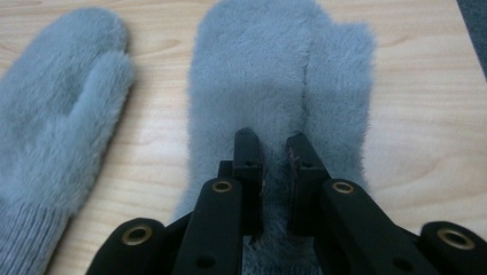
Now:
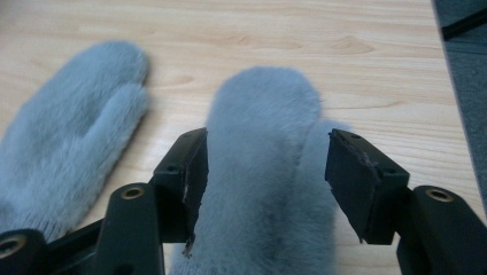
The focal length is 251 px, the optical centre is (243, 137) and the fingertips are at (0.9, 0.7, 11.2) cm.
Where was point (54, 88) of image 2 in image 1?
[25, 66]
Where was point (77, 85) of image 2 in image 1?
[51, 60]
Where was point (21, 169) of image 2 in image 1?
[3, 156]
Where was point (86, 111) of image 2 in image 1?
[67, 87]
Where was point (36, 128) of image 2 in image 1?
[12, 111]
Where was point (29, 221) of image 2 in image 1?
[24, 211]
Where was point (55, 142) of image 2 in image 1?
[37, 124]
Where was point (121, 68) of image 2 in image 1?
[97, 36]
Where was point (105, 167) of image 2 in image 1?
[98, 145]
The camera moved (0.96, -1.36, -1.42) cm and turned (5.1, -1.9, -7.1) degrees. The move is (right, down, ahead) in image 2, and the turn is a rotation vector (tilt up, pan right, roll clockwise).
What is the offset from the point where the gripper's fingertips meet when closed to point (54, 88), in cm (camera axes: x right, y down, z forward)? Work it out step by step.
Same point in image 1: (25, 66)
Lens distortion: small
With the camera's turn undone = (25, 66) rotated by (-5.1, 1.9, 7.1) degrees = (53, 67)
Disparity in y = 67 - 88 = -21 px
Pixels from centre = 67 - 137 = -70 px
Depth = (focal length · move down - pixels from centre · move ahead) / disparity = (251 · (-1.36) - (-70) · (-1.42)) / (-21) = (-341.36 - 99.4) / (-21) = -440.76 / (-21) = 21.0 cm
Right of the camera ≈ -16.0 cm
Down from the camera ≈ -4.1 cm
Offset = (right, down, depth) - fingertips = (-16.0, -4.1, 21.0) - (0.9, 0.7, 11.2) = (-16.9, -4.8, 9.8) cm
Between the fingers? no
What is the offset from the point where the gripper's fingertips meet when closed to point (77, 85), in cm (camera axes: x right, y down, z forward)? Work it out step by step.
Same point in image 1: (51, 60)
Lens distortion: small
With the camera's turn undone = (51, 60) rotated by (-5.1, 1.9, 7.1) degrees = (78, 64)
Disparity in y = 64 - 85 = -21 px
Pixels from centre = 64 - 137 = -73 px
Depth = (focal length · move down - pixels from centre · move ahead) / disparity = (251 · (-1.36) - (-73) · (-1.42)) / (-21) = (-341.36 - 103.66) / (-21) = -445.02 / (-21) = 21.2 cm
Right of the camera ≈ -14.2 cm
Down from the camera ≈ -4.4 cm
Offset = (right, down, depth) - fingertips = (-14.2, -4.4, 21.2) - (0.9, 0.7, 11.2) = (-15.1, -5.1, 10.0) cm
Between the fingers? no
